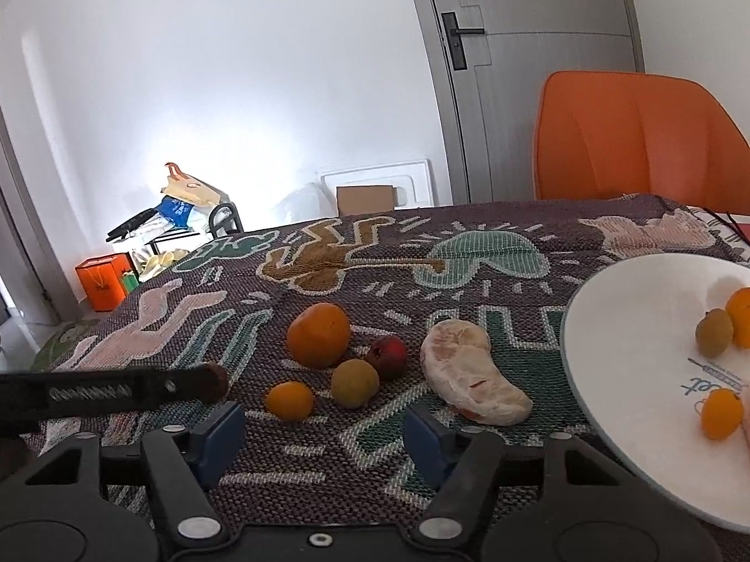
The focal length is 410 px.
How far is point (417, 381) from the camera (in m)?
0.231
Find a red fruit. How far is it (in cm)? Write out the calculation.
Position in the image: (387, 354)
Edges: (376, 340), (402, 373)
Size in the image = √((402 − 376)² + (373 − 340)²) = 42 px
True size ≈ 2.5 cm
Depth = focal length × true size / size in the image = 410 × 2.5 / 42 = 24.4 cm
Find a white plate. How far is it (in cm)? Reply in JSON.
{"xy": [638, 374], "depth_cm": 17.0}
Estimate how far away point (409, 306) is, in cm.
29.4
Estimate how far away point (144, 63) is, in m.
1.603
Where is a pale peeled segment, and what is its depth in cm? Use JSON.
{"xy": [461, 371], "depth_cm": 20.5}
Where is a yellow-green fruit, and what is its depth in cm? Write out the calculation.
Position in the image: (353, 381)
Edges: (355, 359), (355, 408)
Size in the image = 408 − 359 = 49 px
True size ≈ 2.7 cm
Depth = focal length × true size / size in the image = 410 × 2.7 / 49 = 22.6 cm
